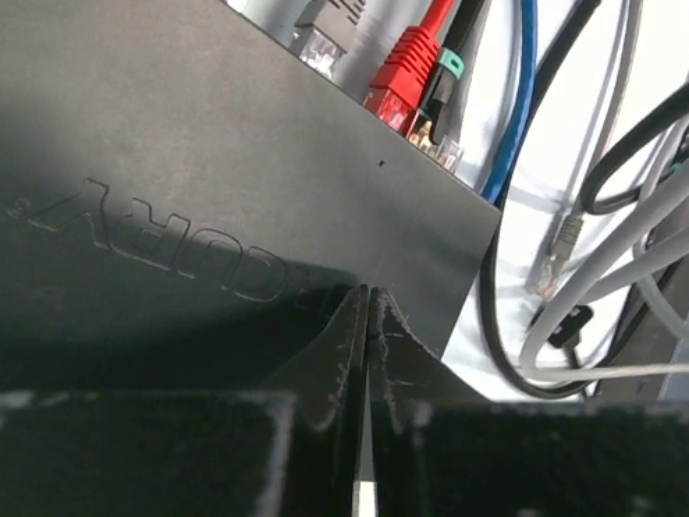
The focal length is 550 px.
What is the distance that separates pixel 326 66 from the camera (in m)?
0.130

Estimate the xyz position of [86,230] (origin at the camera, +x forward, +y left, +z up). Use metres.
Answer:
(0.104, 0.048, 0.005)

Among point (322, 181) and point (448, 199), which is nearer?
point (322, 181)

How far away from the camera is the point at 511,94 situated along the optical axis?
0.717 feet

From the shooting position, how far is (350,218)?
141 millimetres

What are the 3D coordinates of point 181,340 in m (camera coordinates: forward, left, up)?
(0.120, 0.035, -0.018)

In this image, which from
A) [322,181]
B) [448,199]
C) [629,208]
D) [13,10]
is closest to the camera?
[13,10]

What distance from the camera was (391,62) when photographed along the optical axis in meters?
0.149

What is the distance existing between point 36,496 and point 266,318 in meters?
0.100

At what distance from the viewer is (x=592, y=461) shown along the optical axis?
0.032 metres

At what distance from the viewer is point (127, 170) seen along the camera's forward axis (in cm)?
10.5

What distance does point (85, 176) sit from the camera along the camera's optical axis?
0.101 meters

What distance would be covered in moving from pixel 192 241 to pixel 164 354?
0.025 m

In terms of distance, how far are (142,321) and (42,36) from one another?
0.055 metres

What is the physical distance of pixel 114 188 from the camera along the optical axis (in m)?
0.105

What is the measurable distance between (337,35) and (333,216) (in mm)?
44

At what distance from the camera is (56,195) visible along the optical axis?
9.9cm

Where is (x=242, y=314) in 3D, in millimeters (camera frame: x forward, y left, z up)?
(128, 24, -13)

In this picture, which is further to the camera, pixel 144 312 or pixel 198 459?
pixel 144 312

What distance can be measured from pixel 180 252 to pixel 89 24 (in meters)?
0.046

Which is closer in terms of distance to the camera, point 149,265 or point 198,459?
point 198,459

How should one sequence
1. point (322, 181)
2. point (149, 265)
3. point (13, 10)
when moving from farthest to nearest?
point (322, 181) → point (149, 265) → point (13, 10)

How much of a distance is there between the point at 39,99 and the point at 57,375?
51mm
